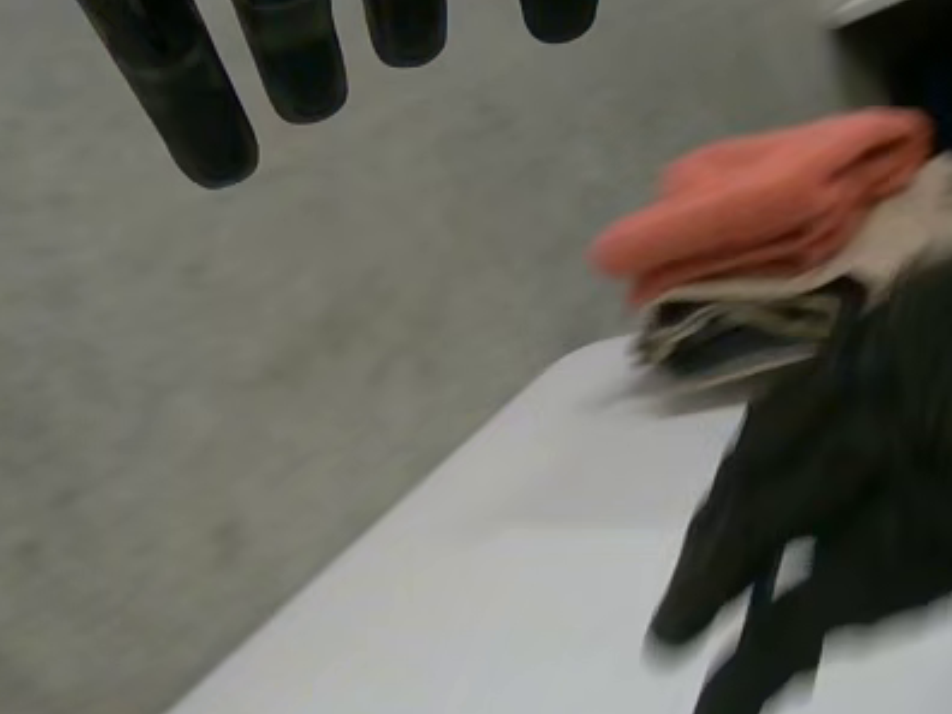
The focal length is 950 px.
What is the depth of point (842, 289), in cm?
60.3
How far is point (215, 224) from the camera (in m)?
0.75
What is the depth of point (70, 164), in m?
0.68
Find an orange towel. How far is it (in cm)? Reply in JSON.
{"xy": [760, 205], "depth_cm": 61.1}
